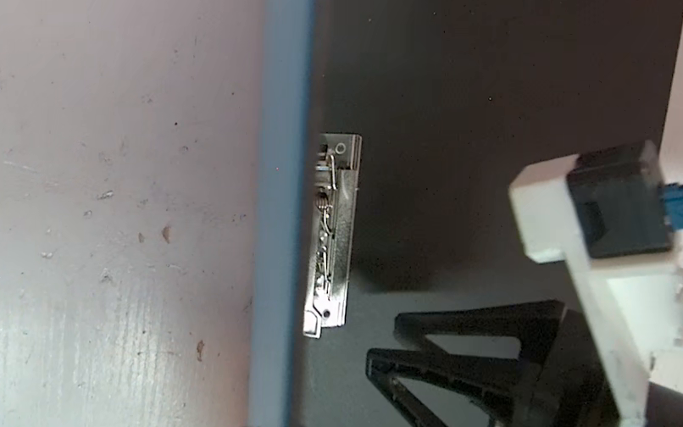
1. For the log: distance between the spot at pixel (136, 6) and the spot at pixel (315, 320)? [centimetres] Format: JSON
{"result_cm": 18.1}
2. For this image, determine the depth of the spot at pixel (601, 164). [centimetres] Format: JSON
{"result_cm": 21.6}
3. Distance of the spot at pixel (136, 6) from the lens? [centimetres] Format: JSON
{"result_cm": 24.0}
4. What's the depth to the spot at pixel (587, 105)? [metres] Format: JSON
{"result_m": 0.352}
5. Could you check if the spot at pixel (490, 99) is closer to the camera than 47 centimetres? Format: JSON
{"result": true}
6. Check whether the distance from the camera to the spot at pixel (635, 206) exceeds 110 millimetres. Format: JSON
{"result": true}
